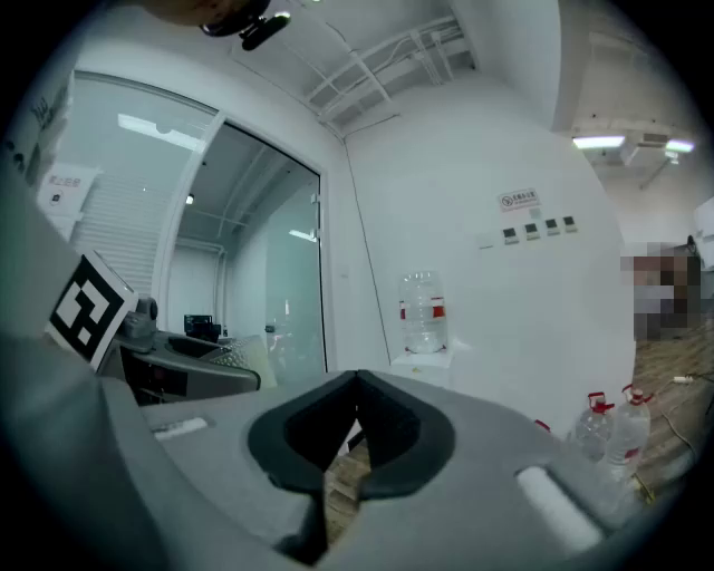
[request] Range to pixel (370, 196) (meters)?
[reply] 1.372
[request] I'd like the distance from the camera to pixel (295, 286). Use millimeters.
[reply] 1406
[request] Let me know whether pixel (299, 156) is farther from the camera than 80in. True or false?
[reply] False
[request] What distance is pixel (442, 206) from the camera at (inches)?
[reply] 40.0
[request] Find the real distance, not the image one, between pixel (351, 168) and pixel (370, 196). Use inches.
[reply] 19.7
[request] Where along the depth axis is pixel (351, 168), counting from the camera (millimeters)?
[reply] 1545
